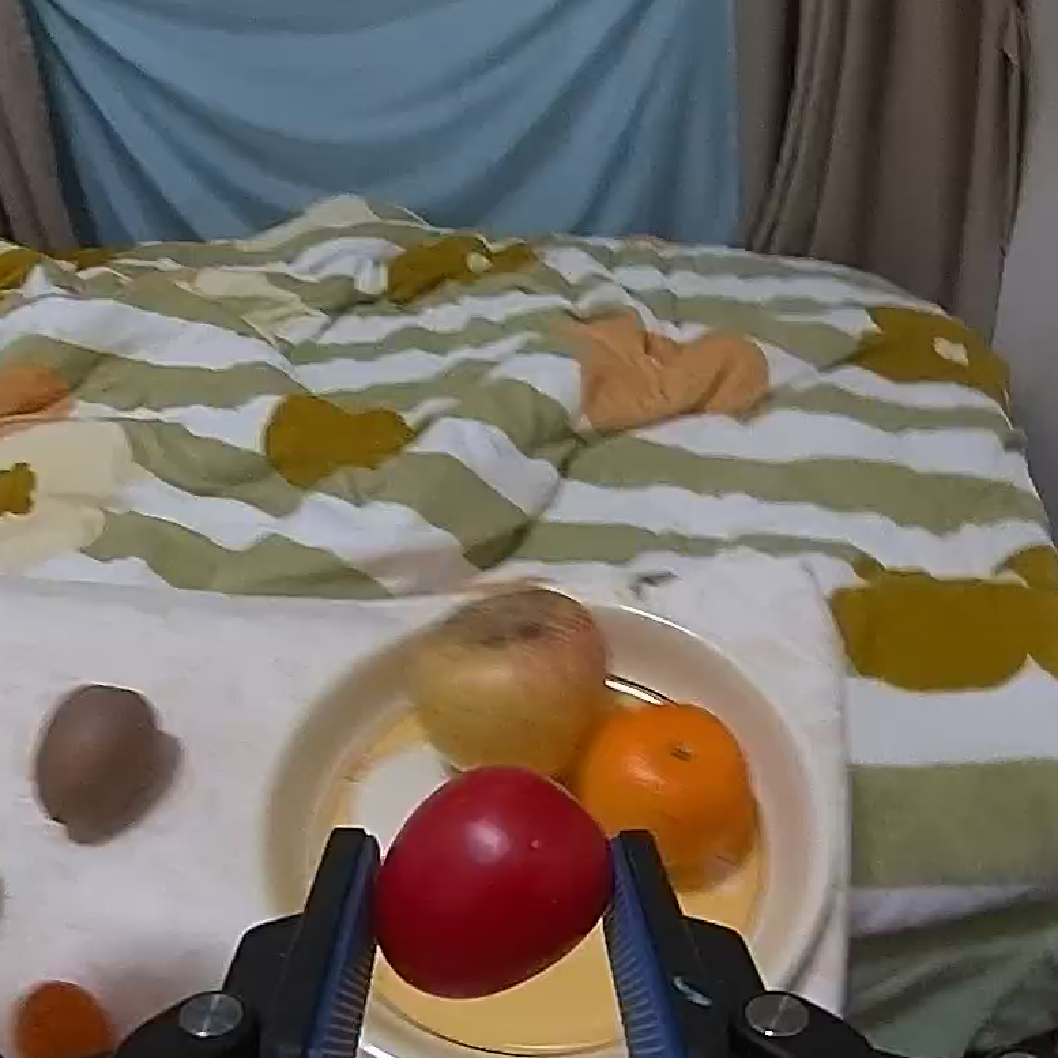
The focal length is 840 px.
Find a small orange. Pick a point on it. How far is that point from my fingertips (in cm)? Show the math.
Where the fingertips would meet: pixel (492, 877), depth ≈ 12.9 cm
Small orange: pixel (669, 771), depth ≈ 26.0 cm
Ahead = object depth - fingertip depth = 26.0 - 12.9 = 13.1 cm
Right of the fingertips ≈ 5.7 cm
Down from the fingertips ≈ 0.3 cm
Straight-line distance = √(ahead² + right² + down²) = √(13.1² + 5.7² + 0.3²) = 14.3 cm
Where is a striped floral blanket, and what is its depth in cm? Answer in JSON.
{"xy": [290, 414], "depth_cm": 77.7}
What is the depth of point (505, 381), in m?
0.770
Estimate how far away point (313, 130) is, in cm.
130.1
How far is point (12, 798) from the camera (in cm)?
32.9
